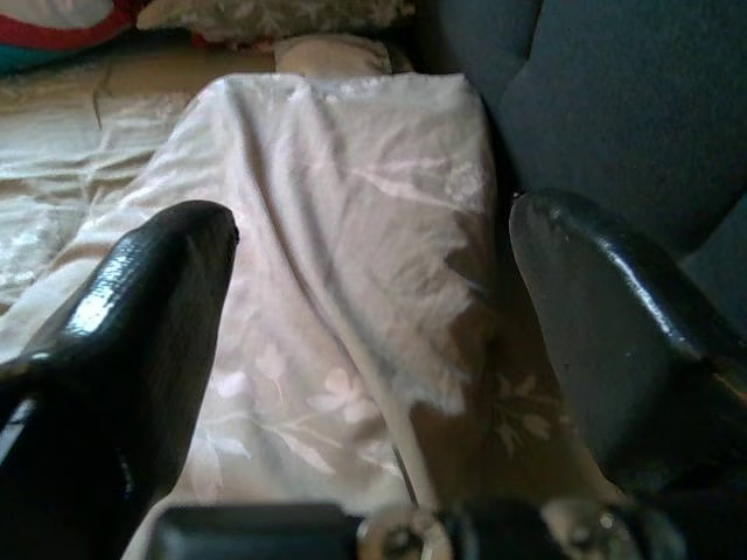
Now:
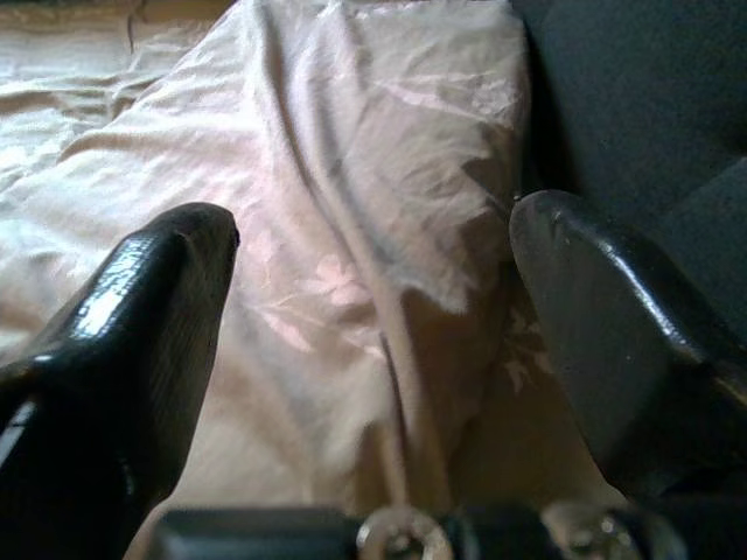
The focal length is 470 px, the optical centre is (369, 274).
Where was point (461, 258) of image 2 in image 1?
[454, 355]
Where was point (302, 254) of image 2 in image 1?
[310, 369]
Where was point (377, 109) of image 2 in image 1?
[358, 201]
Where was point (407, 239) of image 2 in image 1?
[405, 344]
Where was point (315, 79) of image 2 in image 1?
[295, 171]
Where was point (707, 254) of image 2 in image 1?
hidden
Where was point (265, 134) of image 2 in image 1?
[255, 235]
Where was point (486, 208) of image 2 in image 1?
[469, 300]
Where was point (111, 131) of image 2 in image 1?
[102, 239]
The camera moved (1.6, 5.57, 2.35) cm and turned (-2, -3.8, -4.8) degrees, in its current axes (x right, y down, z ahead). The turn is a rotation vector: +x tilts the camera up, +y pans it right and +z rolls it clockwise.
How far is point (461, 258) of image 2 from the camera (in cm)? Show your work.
In image 1: (454, 355)
Lens distortion: small
Without the rotation = (454, 355) rotated by (2, 3.8, 4.8) degrees = (480, 347)
Parallax in y = 347 - 258 = 89 px
Pixels from centre = 347 - 274 = 73 px
Depth = (focal length × move down - pixels from centre × move ahead) / parallax = (470 × 5.57 - 73 × 2.35) / 89 = (2617.9 - 171.55) / 89 = 2446.35 / 89 = 27.5 cm
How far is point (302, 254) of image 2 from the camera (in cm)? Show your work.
In image 1: (310, 369)
Lens distortion: small
Without the rotation = (310, 369) rotated by (2, 3.8, 4.8) degrees = (335, 348)
Parallax in y = 348 - 254 = 94 px
Pixels from centre = 348 - 274 = 74 px
Depth = (focal length × move down - pixels from centre × move ahead) / parallax = (470 × 5.57 - 74 × 2.35) / 94 = (2617.9 - 173.9) / 94 = 2444 / 94 = 26.0 cm
